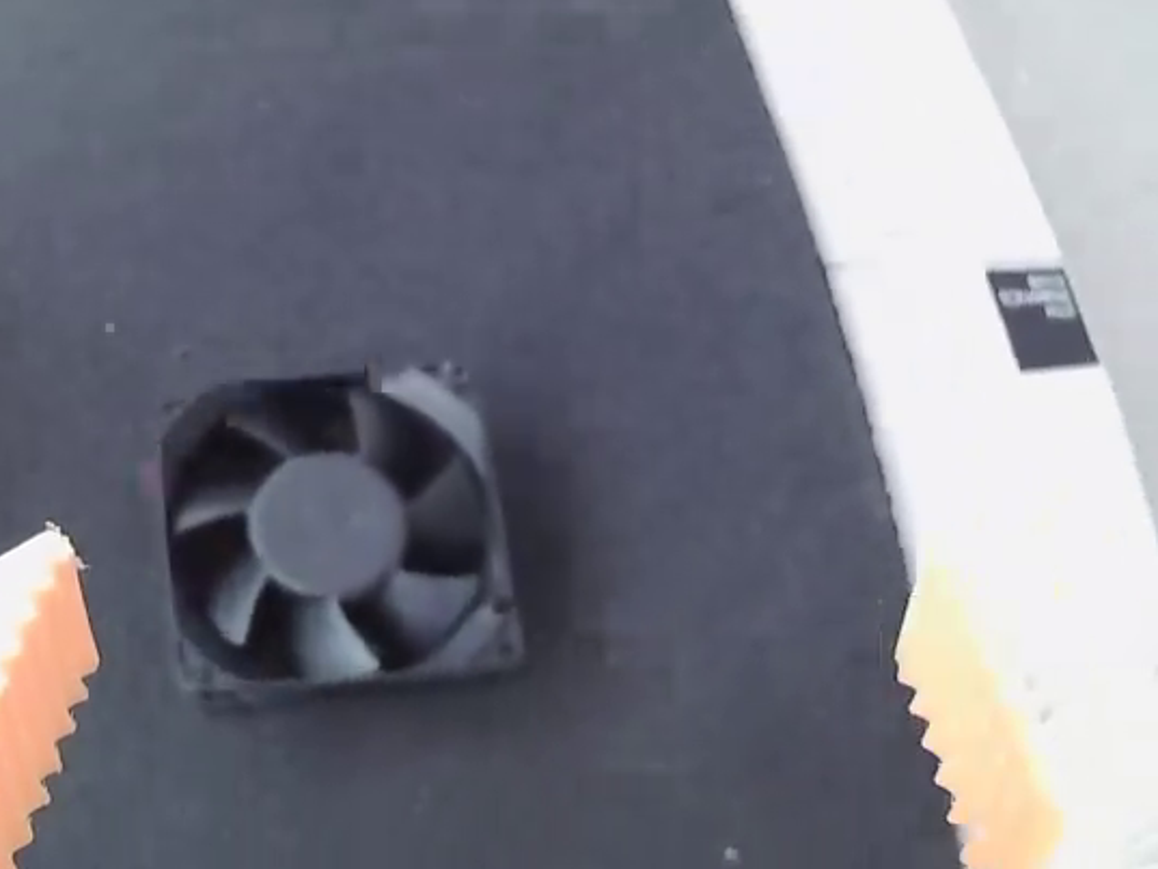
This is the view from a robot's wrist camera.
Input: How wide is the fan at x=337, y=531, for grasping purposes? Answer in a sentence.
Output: The width across the fan at x=337, y=531 works out to 9.1 centimetres.
